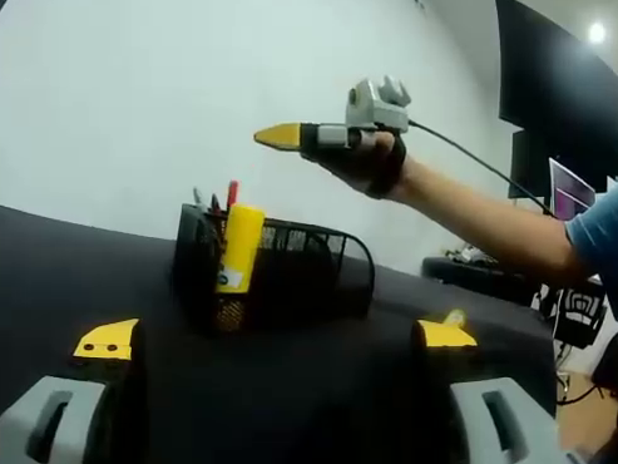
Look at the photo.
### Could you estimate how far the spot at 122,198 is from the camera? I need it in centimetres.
46.7 cm

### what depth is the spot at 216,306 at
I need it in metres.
0.212 m

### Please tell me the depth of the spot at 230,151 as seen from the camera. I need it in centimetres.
61.2 cm

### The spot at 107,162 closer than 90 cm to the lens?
yes

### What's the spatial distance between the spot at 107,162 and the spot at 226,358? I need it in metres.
0.499 m

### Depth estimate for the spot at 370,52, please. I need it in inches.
33.9 in

